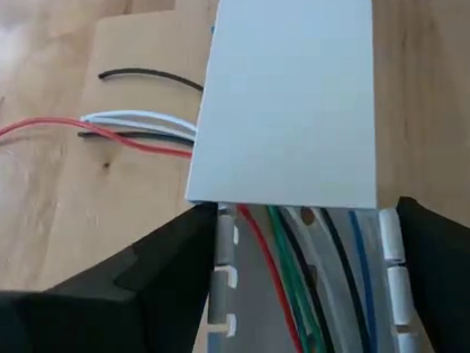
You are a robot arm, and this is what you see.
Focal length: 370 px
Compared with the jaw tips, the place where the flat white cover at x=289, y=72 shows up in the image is higher.
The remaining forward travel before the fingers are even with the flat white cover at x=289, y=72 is 1.2 cm.
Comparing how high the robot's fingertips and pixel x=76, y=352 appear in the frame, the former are higher.
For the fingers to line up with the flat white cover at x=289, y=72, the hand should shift 0.4 cm to the left.
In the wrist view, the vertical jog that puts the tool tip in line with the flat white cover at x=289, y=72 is 4.1 cm up.
